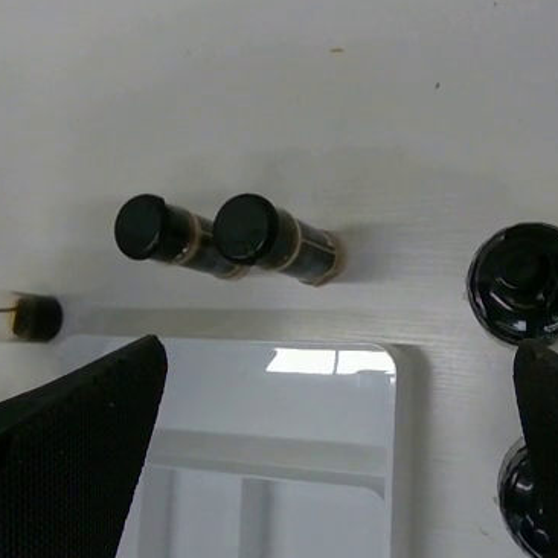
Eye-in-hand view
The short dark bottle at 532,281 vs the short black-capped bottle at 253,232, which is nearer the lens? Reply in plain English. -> It looks like the short dark bottle is nearer.
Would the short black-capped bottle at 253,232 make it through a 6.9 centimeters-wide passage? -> Yes.
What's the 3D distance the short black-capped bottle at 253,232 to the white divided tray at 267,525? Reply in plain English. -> The distance is about 21.1 centimeters.
